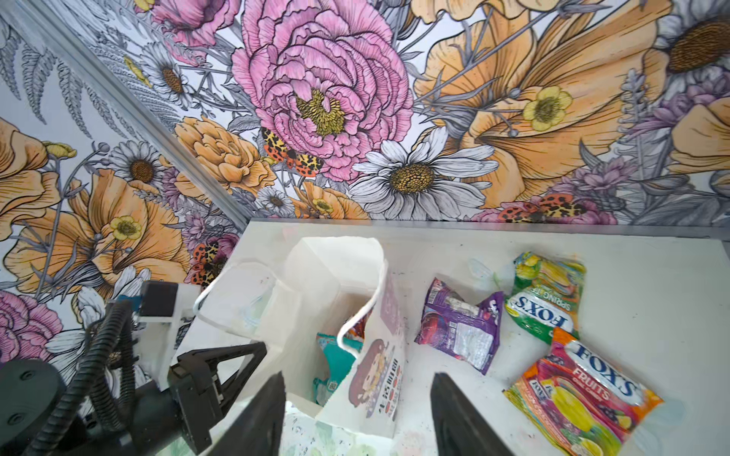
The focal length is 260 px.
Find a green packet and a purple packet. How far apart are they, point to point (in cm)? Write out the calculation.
Green packet: pixel (541, 306), depth ≈ 42.2 cm
Purple packet: pixel (460, 326), depth ≈ 45.8 cm
Offset across the image ≈ 12.7 cm
Depth offset = 45.8 - 42.2 = 3.6 cm
Straight-line distance = sqrt(offset across the image^2 + depth offset^2) = sqrt(12.7^2 + 3.6^2) = 13.2 cm
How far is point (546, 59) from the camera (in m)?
0.338
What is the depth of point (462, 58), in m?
0.364
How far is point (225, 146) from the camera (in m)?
0.669
